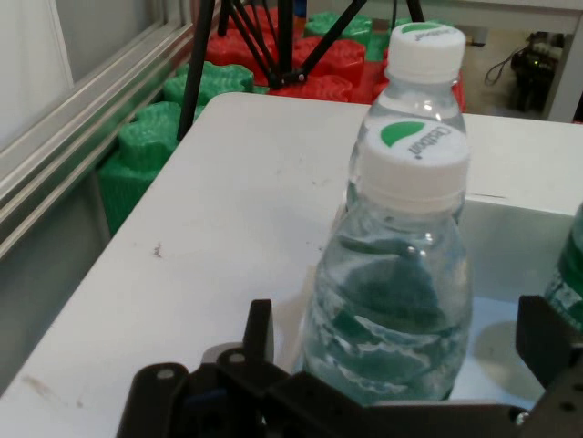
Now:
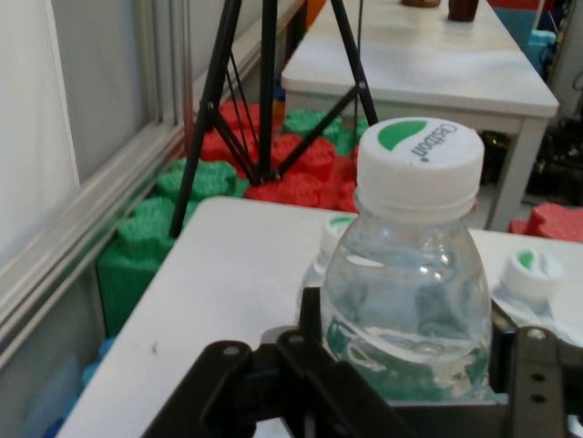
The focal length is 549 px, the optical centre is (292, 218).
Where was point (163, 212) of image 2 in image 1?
[170, 116]
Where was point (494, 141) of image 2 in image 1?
[536, 63]
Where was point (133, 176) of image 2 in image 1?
[134, 77]
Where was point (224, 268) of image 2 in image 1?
[241, 166]
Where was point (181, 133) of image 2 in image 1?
[190, 35]
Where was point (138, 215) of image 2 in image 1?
[141, 120]
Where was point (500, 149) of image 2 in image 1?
[543, 70]
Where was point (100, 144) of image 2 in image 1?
[96, 42]
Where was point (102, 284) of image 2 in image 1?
[104, 200]
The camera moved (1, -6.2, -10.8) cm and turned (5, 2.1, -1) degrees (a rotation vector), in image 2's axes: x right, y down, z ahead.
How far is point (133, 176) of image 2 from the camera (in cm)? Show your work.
Same point in image 1: (134, 77)
Lens distortion: small
Corrected for the turn = (134, 77) rotated by (-5, -2.1, 1) degrees = (117, 123)
Parallax in y = 123 − 176 = -53 px
Pixels from centre = 123 − 218 = -95 px
Depth = (focal length × move down − pixels from centre × move ahead) / parallax = (549 × (-6.2) − (-95) × (-10.8)) / (-53) = (-3403.8 − 1026) / (-53) = -4429.8 / (-53) = 83.6 cm
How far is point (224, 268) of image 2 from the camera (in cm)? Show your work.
Same point in image 1: (241, 166)
Lens distortion: small
Corrected for the turn = (241, 166) rotated by (-5, -2.1, 1) degrees = (221, 213)
Parallax in y = 213 − 268 = -55 px
Pixels from centre = 213 − 218 = -5 px
Depth = (focal length × move down − pixels from centre × move ahead) / parallax = (549 × (-6.2) − (-5) × (-10.8)) / (-55) = (-3403.8 − 54) / (-55) = -3457.8 / (-55) = 62.9 cm
